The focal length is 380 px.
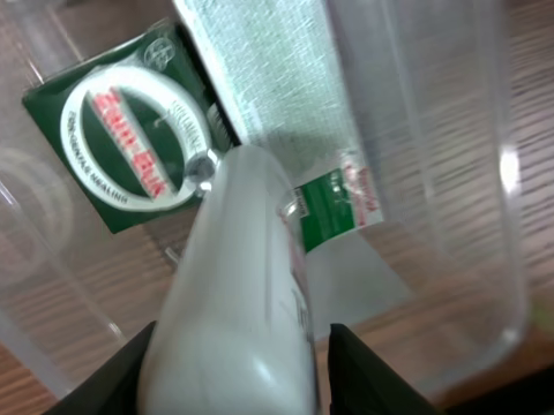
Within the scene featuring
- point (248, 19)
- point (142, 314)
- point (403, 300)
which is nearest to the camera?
point (248, 19)

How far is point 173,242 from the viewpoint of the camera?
0.192 m

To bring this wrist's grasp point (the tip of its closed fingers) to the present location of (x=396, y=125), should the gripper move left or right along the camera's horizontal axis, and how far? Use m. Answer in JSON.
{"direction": "right", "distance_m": 0.067}

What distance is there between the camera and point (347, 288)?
22.7 cm

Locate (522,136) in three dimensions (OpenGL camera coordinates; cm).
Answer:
(13.2, 3.8, -20.9)

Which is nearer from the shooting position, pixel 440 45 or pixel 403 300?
pixel 440 45

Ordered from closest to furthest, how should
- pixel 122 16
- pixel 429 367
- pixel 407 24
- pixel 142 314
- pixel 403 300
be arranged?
pixel 122 16
pixel 407 24
pixel 142 314
pixel 403 300
pixel 429 367

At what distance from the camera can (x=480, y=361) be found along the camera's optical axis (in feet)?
0.907

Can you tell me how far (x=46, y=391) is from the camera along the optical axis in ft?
0.701

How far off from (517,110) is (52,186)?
23.7 cm

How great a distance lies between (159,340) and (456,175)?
0.627ft

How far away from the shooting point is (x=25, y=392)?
0.211m

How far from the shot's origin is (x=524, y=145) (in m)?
0.212

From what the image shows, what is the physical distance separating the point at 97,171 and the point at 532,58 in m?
0.210

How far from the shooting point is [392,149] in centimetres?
19.7

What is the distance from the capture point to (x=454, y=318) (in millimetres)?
254

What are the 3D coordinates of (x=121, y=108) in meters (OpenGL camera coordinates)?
(-0.052, 0.033, -0.121)

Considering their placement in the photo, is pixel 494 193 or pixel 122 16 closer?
pixel 122 16

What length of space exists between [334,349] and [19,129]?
0.525 feet

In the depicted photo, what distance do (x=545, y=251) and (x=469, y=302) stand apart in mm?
56

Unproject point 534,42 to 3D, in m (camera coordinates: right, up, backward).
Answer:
(0.126, 0.081, -0.190)

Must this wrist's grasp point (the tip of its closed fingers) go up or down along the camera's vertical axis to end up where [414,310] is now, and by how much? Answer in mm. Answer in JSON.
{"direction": "down", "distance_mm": 32}

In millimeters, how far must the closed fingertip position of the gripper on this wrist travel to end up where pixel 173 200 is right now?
66

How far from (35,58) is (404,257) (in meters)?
0.212

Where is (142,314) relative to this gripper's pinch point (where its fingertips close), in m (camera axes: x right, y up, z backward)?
(-0.068, -0.026, -0.111)

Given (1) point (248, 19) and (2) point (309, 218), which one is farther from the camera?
(2) point (309, 218)

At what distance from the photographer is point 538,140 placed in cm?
21.2
